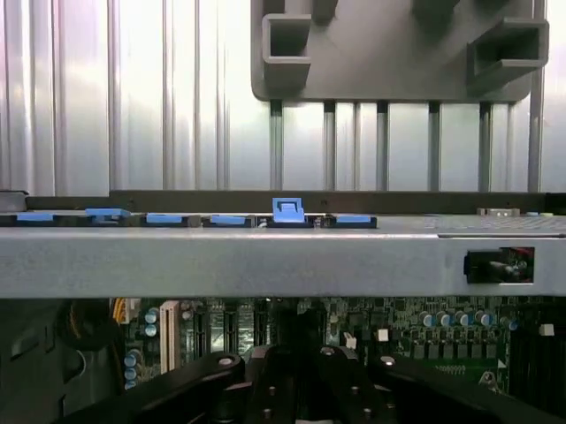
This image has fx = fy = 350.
Give the depth of pixel (261, 128) relative to the camera. (Unit: cm) No need to be exact.
Answer:
26 centimeters
Estimate the camera's range to pixel (506, 281). (Unit: cm) No need to be exact.
Answer:
9 centimeters
Pixel (233, 242) is how far from the camera, in cm? No need to be exact.
Answer:
9 centimeters
Identify whichever of pixel (447, 350) and pixel (346, 405) lies farther from the camera.
Answer:
Pixel (447, 350)
Tell me the distance from the viewpoint to pixel (240, 243). (Unit: cm) No need to be exact.
Answer:
9 centimeters
